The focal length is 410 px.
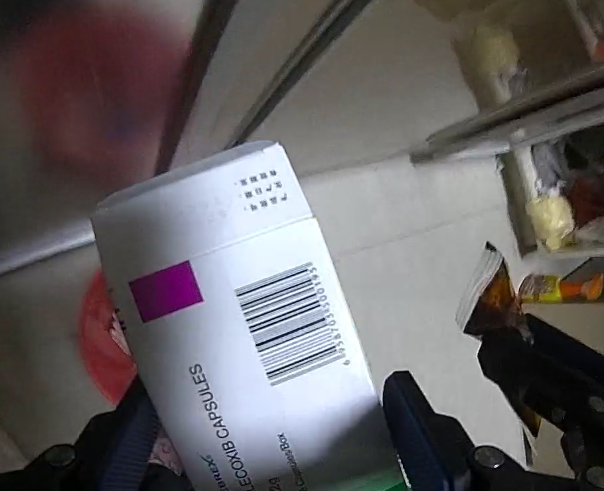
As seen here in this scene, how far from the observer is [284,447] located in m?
0.09

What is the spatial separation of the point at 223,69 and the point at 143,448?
0.17 metres

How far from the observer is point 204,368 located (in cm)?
9.4

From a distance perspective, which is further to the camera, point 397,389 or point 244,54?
point 244,54

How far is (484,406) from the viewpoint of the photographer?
3.004 ft

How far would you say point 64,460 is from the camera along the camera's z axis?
0.226 feet

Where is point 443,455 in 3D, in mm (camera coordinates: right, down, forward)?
(33, 46, 79)

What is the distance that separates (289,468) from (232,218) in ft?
0.22

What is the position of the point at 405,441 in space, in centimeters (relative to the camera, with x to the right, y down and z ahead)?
(2.8, 5.0, 9.4)

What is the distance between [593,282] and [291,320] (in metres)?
1.02

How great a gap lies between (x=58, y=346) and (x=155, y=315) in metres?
0.59

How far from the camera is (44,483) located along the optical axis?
5.9 cm

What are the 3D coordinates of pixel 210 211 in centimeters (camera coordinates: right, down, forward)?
(-2.3, -0.8, 9.8)

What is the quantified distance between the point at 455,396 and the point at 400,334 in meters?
0.24

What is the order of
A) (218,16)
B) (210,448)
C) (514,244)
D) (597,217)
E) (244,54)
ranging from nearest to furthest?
1. (210,448)
2. (218,16)
3. (244,54)
4. (597,217)
5. (514,244)

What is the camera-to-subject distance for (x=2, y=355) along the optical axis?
50.5cm

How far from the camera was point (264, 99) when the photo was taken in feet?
0.84

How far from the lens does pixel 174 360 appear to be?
0.09 m

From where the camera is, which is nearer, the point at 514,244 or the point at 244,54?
the point at 244,54

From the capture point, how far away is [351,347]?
10.1 cm

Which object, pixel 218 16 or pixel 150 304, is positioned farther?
pixel 218 16

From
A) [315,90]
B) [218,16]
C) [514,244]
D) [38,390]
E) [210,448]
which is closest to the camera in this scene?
[210,448]

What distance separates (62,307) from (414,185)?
735 millimetres
